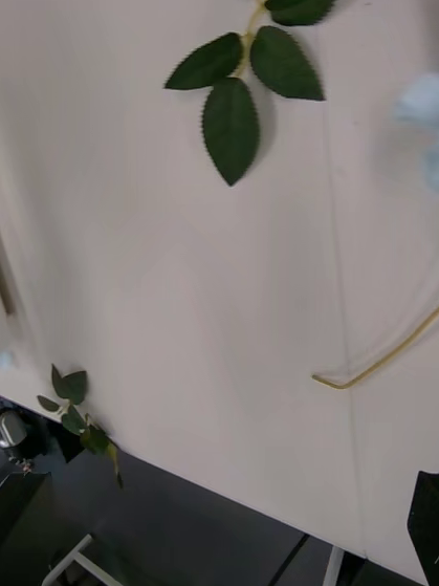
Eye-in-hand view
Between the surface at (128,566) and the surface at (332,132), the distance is 3.353 meters.
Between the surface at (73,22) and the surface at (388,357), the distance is 0.373 meters.
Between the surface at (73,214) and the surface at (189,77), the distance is 0.230 meters.
